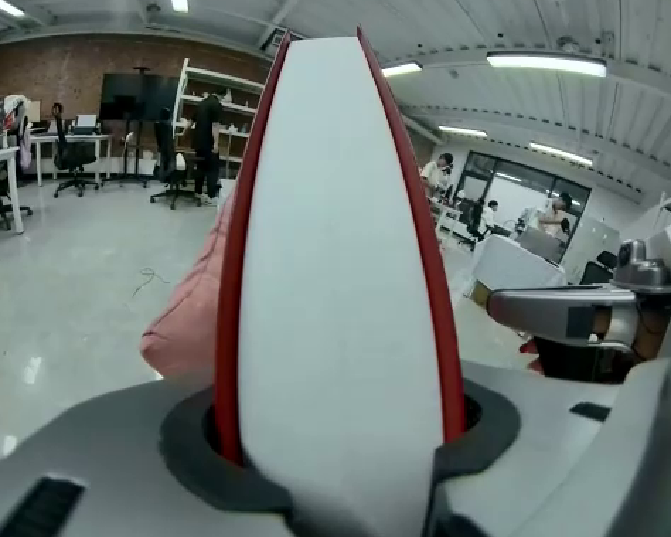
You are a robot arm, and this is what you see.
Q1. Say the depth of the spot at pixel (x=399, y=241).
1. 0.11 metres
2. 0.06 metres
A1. 2. 0.06 metres

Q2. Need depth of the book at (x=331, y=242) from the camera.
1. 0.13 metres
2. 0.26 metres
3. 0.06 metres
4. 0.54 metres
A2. 3. 0.06 metres

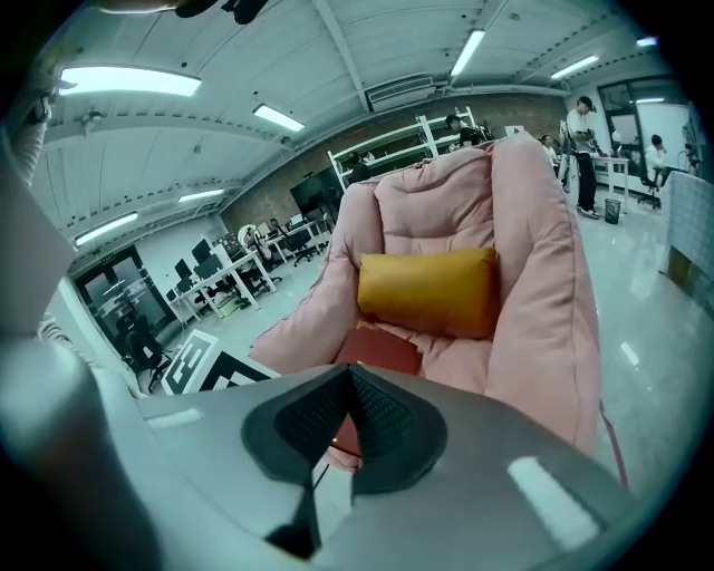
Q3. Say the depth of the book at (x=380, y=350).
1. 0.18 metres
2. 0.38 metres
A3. 2. 0.38 metres

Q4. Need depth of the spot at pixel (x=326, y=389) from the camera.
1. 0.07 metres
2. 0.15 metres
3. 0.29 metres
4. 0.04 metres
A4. 1. 0.07 metres

